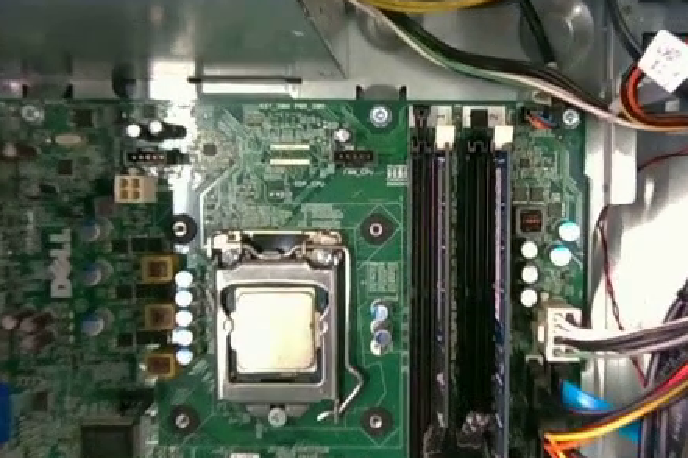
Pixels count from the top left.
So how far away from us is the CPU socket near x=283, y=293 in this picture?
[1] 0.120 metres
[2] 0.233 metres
[2]
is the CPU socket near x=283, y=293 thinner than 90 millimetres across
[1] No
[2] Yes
[2]
